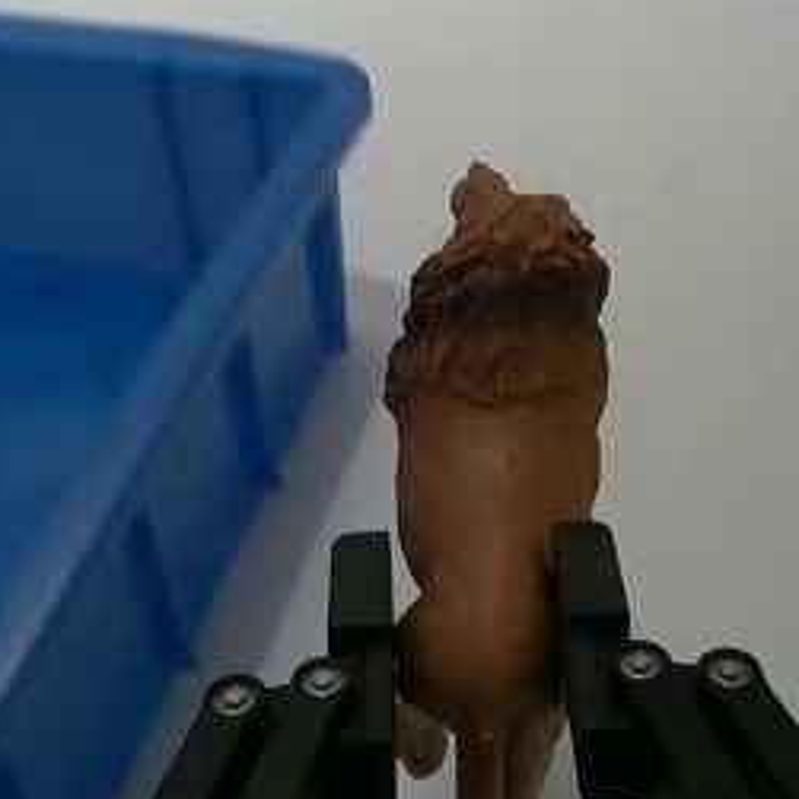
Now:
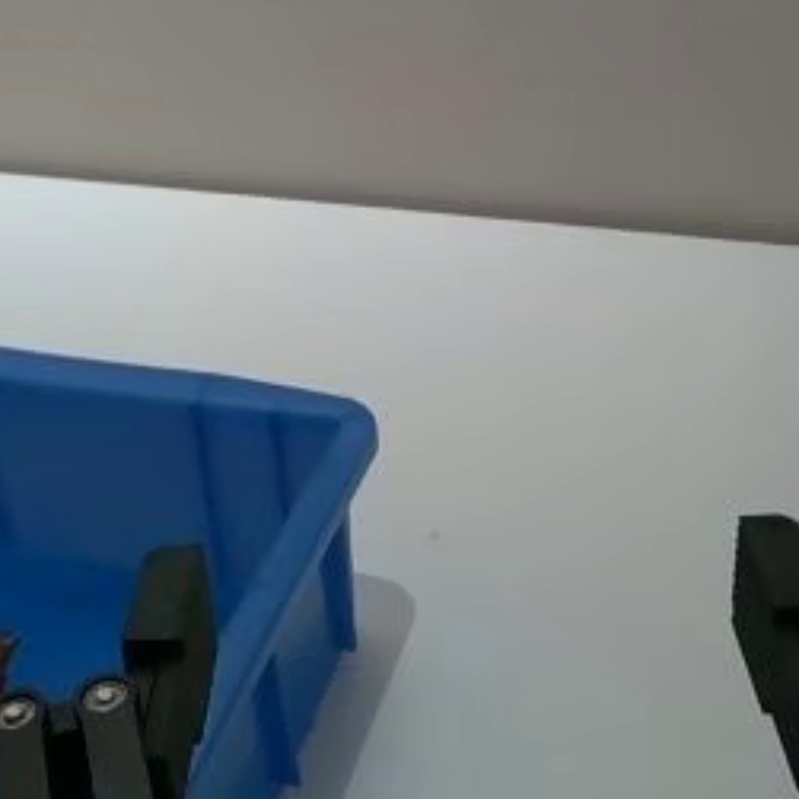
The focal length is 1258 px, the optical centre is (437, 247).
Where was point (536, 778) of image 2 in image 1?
hidden
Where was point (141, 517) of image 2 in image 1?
[103, 204]
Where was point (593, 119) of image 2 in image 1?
out of view
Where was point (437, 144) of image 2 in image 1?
out of view
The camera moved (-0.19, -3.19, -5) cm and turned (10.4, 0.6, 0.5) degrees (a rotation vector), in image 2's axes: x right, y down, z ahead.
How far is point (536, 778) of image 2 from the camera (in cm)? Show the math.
Match in image 1: hidden, so can't triangulate
Depth by eye ≈ 32.2 cm
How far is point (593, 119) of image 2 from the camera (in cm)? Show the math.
Match in image 1: out of view, so can't triangulate
Depth by eye ≈ 55.0 cm
